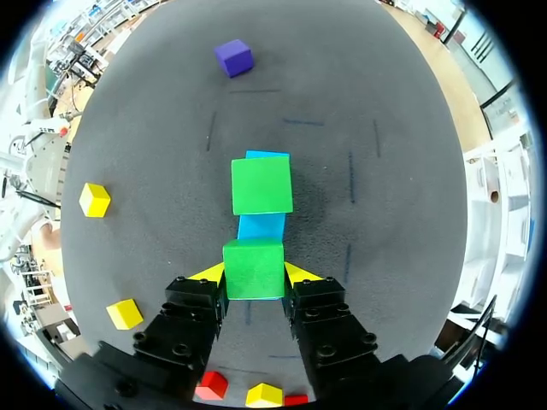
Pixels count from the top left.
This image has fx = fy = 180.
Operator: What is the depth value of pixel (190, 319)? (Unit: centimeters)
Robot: Close to 6.1 cm.
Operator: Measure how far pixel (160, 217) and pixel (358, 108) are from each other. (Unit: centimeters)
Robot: 22.4 cm
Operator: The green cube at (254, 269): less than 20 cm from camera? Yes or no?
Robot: Yes
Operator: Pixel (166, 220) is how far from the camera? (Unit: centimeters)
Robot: 15.4 cm.
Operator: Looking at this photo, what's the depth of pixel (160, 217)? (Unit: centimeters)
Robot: I'd say 15.5 cm.
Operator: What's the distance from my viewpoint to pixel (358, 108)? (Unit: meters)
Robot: Approximately 0.147 m.
